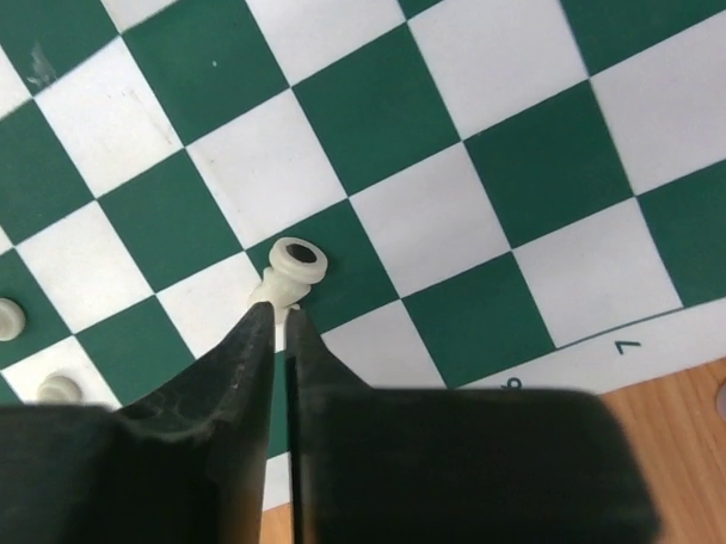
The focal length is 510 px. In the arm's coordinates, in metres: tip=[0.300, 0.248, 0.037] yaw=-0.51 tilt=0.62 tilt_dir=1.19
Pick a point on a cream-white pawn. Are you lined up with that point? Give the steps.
Cream-white pawn: at (299, 263)
Spot straight below the gripper: (288, 292)
Gap right in the picture ≈ 0.005 m
Gap up in the picture ≈ 0.013 m
Picture right, in the arm's axes = (cos(yaw), sin(yaw)) = (cos(-0.51), sin(-0.51)) = (0.873, -0.488)
Picture up, in the arm's axes = (-sin(yaw), cos(yaw)) = (0.488, 0.873)
Move = gap right × picture right + gap up × picture up = 0.005 × (0.873, -0.488) + 0.013 × (0.488, 0.873) = (0.011, 0.009) m
Goal = tip + move = (0.300, 0.248) + (0.011, 0.009) = (0.311, 0.257) m
Distance to move = √(0.011² + 0.009²) = 0.014 m
Lined up (within 0.02 m)? 0.014 < 0.02, so yes
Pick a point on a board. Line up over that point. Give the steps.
Board: at (521, 133)
Spot straight below the gripper: (288, 292)
Gap right in the picture ≈ 0.068 m
Gap up in the picture ≈ 0.051 m
Picture right, in the arm's axes = (cos(yaw), sin(yaw)) = (cos(-0.51), sin(-0.51)) = (0.873, -0.488)
Picture up, in the arm's axes = (-sin(yaw), cos(yaw)) = (0.488, 0.873)
Move = gap right × picture right + gap up × picture up = 0.068 × (0.873, -0.488) + 0.051 × (0.488, 0.873) = (0.084, 0.011) m
Goal = tip + move = (0.300, 0.248) + (0.084, 0.011) = (0.384, 0.259) m
Distance to move = √(0.084² + 0.011²) = 0.085 m
Lined up before moving (within 0.02 m)? 0.085 ≥ 0.02, so no
